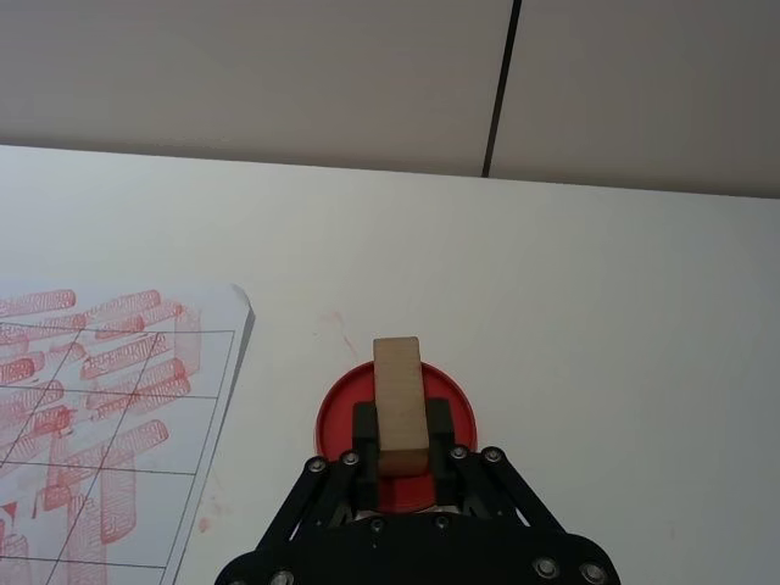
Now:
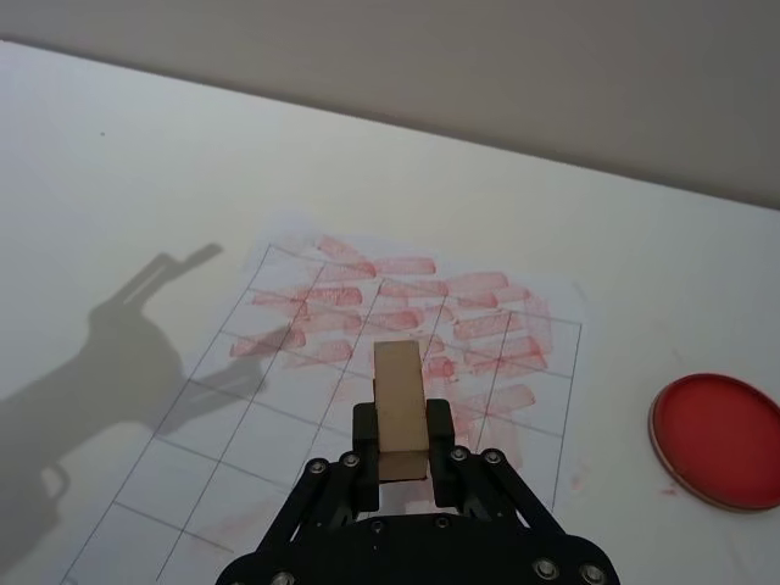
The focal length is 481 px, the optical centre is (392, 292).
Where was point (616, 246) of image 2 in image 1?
[297, 239]
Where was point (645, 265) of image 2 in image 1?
[327, 253]
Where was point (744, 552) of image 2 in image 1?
hidden
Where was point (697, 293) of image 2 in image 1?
[380, 272]
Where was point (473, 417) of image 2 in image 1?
[82, 476]
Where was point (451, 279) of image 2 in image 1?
[93, 309]
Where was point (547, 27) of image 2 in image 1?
[187, 17]
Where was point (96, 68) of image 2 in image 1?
out of view
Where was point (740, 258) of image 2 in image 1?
[431, 229]
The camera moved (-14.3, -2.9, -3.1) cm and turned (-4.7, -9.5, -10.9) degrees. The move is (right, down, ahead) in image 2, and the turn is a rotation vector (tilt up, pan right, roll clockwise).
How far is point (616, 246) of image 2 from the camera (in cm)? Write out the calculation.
Match in image 1: (297, 239)
Lens distortion: small
Corrected for the turn = (297, 239) rotated by (4.7, 9.5, 10.9) degrees = (392, 190)
Disparity in x = 392 - 616 = -224 px
Pixels from centre = 392 - 392 = 0 px
Depth = (focal length × move right - pixels from centre × move ahead) / disparity = (481 × (-14.3) - 0 × (-3.1)) / (-224) = (-6878.3 - 0) / (-224) = -6878.3 / (-224) = 30.7 cm
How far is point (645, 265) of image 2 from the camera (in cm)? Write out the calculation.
Match in image 1: (327, 253)
Lens distortion: small
Corrected for the turn = (327, 253) rotated by (4.7, 9.5, 10.9) degrees = (419, 209)
Disparity in x = 419 - 645 = -226 px
Pixels from centre = 419 - 392 = 27 px
Depth = (focal length × move right - pixels from centre × move ahead) / disparity = (481 × (-14.3) - 27 × (-3.1)) / (-226) = (-6878.3 - (-83.7)) / (-226) = -6794.6 / (-226) = 30.1 cm
